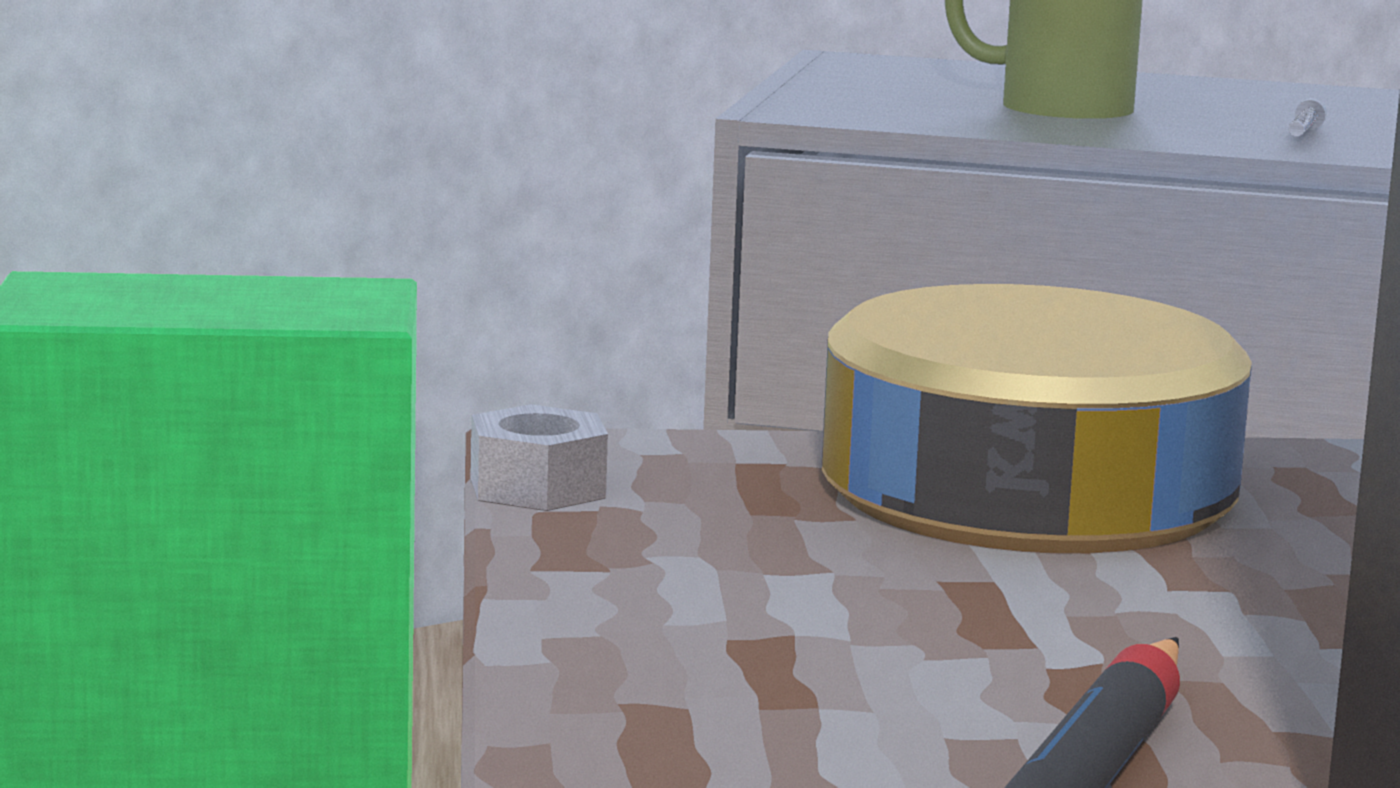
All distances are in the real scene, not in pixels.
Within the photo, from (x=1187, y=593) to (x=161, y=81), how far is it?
2.182m

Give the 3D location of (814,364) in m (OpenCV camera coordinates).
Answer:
(0.056, -0.015, 1.398)

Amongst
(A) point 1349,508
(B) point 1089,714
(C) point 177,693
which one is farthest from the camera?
(C) point 177,693

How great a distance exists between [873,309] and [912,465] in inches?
1.90

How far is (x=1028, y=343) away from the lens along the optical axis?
55.9 centimetres

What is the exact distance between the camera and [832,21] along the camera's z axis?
299.9 centimetres

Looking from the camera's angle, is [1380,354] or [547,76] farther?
[547,76]

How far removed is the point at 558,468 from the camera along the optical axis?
1.828ft

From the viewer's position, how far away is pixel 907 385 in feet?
1.781

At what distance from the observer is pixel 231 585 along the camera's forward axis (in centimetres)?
212.3

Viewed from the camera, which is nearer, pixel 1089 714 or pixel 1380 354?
pixel 1380 354

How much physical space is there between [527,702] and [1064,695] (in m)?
0.089

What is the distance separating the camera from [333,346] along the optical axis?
2080mm

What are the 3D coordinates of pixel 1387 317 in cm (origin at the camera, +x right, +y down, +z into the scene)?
(9.5, -1.1, 39.0)

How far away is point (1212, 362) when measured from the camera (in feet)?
1.805

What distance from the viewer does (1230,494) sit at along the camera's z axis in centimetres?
56.0

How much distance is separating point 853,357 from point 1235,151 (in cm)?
83.9
